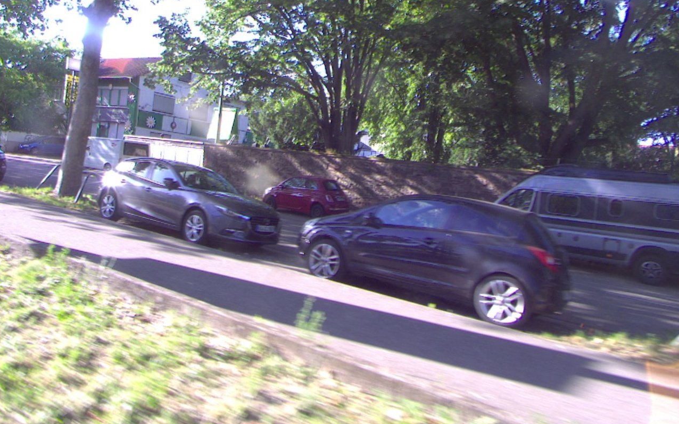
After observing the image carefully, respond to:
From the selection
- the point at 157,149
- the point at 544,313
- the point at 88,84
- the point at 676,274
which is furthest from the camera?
the point at 157,149

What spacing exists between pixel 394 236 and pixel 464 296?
46.0 inches

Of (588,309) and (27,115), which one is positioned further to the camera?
(27,115)

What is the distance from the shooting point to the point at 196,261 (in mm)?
6890

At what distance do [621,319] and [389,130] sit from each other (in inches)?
1226

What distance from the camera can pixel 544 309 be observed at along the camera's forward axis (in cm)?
622

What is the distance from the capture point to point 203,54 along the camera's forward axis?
21.5m

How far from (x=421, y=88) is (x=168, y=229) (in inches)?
1022

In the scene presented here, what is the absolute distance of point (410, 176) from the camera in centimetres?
1990

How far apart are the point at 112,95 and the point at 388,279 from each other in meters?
41.5

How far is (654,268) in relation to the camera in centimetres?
1339

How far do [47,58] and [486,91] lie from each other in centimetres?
3917

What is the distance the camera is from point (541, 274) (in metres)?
6.13

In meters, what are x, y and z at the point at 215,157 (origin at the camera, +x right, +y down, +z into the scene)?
(-6.11, -2.62, 25.53)

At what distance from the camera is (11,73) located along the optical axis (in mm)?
39649

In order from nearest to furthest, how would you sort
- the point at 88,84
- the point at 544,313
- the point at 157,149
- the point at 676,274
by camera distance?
the point at 544,313, the point at 88,84, the point at 676,274, the point at 157,149

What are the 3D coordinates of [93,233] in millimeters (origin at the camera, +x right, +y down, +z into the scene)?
(-3795, 312, 8008)

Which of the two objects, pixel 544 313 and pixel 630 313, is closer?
pixel 544 313

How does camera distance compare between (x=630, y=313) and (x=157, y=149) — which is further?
(x=157, y=149)

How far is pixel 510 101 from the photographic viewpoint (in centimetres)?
1923

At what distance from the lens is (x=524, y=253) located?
20.7ft

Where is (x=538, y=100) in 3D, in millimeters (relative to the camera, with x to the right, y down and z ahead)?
(7588, -4108, 20108)

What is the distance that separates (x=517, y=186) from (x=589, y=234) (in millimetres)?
2223
